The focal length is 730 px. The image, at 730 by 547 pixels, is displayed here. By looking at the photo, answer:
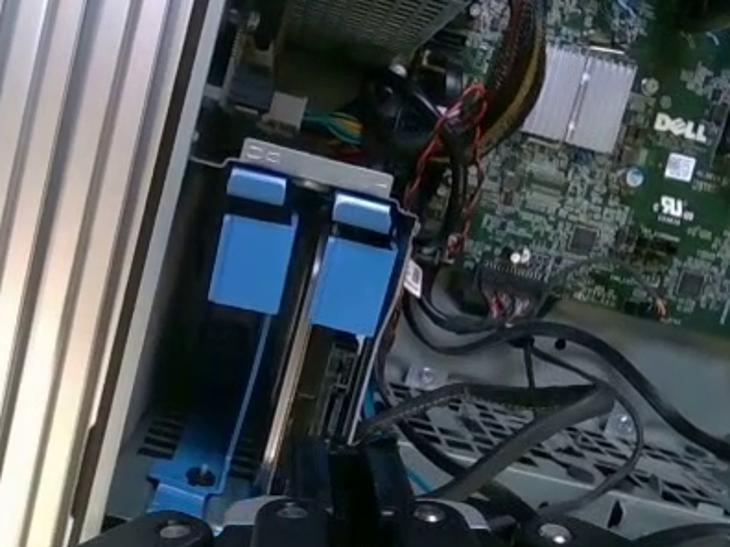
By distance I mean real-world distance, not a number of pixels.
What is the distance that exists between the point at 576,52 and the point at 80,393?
289 mm

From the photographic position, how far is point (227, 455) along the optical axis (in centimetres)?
24.8

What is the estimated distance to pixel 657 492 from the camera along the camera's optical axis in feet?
1.010

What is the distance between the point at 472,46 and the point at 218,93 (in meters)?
0.166

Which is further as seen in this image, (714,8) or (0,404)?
(0,404)

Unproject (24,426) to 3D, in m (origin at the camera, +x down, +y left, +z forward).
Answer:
(0.078, 0.171, 0.354)

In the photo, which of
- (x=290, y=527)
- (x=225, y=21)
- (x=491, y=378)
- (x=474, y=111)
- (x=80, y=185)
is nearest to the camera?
(x=290, y=527)

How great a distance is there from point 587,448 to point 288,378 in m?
0.181

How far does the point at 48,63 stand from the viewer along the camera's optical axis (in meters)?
0.334

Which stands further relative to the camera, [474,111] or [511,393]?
[511,393]

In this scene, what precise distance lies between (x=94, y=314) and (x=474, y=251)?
0.617 ft

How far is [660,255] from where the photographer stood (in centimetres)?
37.0

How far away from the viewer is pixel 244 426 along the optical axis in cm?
25.3

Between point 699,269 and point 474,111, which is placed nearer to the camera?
point 474,111

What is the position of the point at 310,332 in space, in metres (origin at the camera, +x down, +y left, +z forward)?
(0.018, 0.017, 0.220)

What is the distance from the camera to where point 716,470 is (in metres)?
0.358

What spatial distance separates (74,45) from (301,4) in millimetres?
149

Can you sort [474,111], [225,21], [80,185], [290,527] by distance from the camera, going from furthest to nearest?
1. [80,185]
2. [474,111]
3. [225,21]
4. [290,527]

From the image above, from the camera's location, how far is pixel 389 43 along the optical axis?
10.91 inches

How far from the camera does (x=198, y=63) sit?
18.8cm

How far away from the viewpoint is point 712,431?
1.299 feet

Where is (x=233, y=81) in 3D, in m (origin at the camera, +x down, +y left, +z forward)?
(-0.058, 0.040, 0.216)

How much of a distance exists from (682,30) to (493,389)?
183mm
